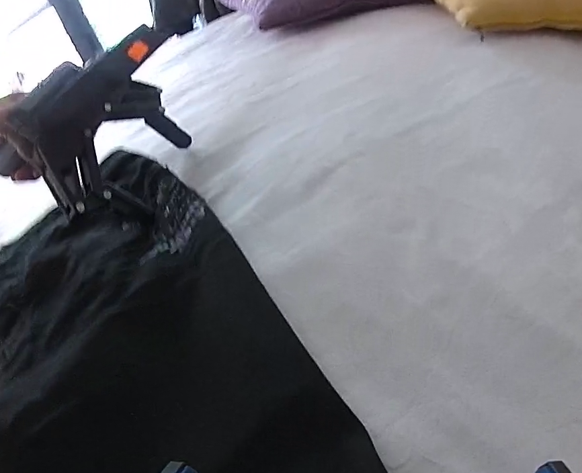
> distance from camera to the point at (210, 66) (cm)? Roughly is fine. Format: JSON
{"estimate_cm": 75}
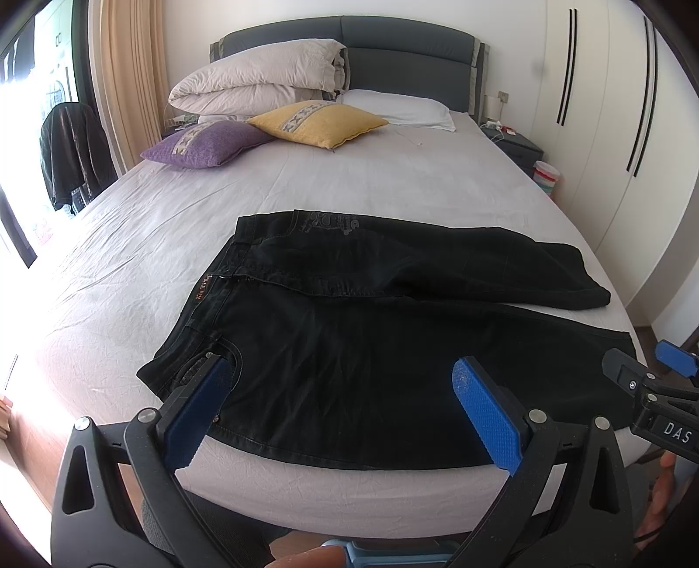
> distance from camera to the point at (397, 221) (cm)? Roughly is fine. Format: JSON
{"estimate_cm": 61}
